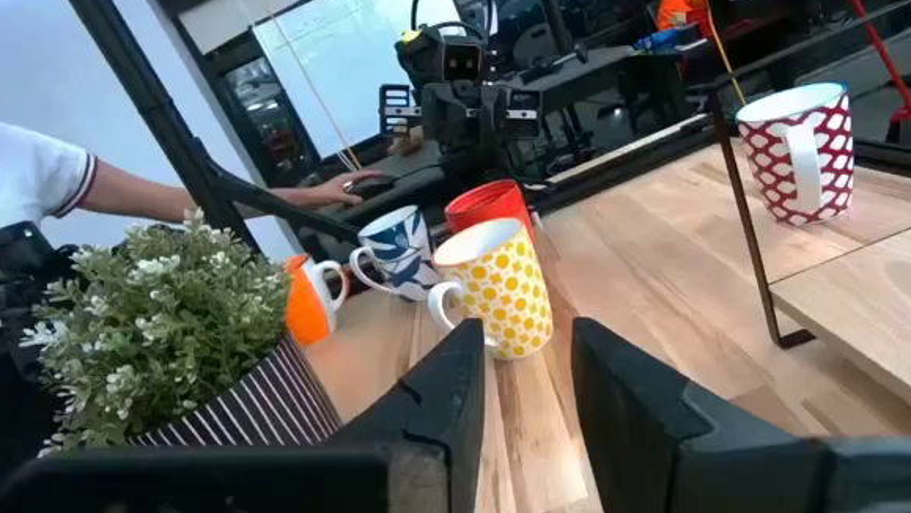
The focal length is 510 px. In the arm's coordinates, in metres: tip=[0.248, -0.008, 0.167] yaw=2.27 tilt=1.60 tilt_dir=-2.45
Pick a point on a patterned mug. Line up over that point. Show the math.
Patterned mug: pixel (486, 265)
Spot straight below the gripper: below the picture
Offset right in the picture ≈ -0.041 m
Offset up in the picture ≈ 0.287 m
Picture right, in the arm's axes = (cos(yaw), sin(yaw)) = (cos(2.27), sin(2.27)) = (-0.644, 0.765)
Picture up, in the arm's axes = (-sin(yaw), cos(yaw)) = (-0.765, -0.644)
Move = offset right × picture right + offset up × picture up = -0.041 × (-0.644, 0.765) + 0.287 × (-0.765, -0.644) = (-0.193, -0.216) m
Goal = tip + move = (0.248, -0.008) + (-0.193, -0.216) = (0.055, -0.224) m
Length of the move = √((-0.193)² + (-0.216)²) = 0.290 m
Lined up before the move (within 0.02 m)? 0.290 ≥ 0.02, so no
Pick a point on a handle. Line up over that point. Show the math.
Handle: pixel (801, 145)
Spot straight below the gripper: below the picture
Offset right in the picture ≈ 0.227 m
Offset up in the picture ≈ 0.316 m
Picture right, in the arm's axes = (cos(yaw), sin(yaw)) = (cos(2.27), sin(2.27)) = (-0.644, 0.765)
Picture up, in the arm's axes = (-sin(yaw), cos(yaw)) = (-0.765, -0.644)
Move = offset right × picture right + offset up × picture up = 0.227 × (-0.644, 0.765) + 0.316 × (-0.765, -0.644) = (-0.388, -0.030) m
Goal = tip + move = (0.248, -0.008) + (-0.388, -0.030) = (-0.140, -0.038) m
Length of the move = √((-0.388)² + (-0.030)²) = 0.389 m
Lined up before the move (within 0.02 m)? 0.389 ≥ 0.02, so no
